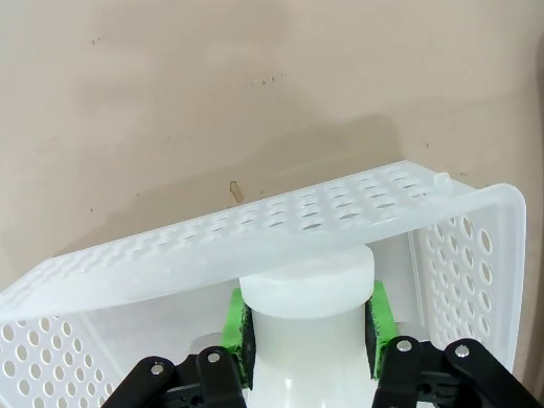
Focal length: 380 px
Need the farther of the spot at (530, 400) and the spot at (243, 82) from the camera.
The spot at (243, 82).

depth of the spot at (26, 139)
0.149m.

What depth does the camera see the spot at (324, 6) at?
0.132m.

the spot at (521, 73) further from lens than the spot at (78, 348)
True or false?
False.

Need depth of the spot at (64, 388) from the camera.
0.157m.

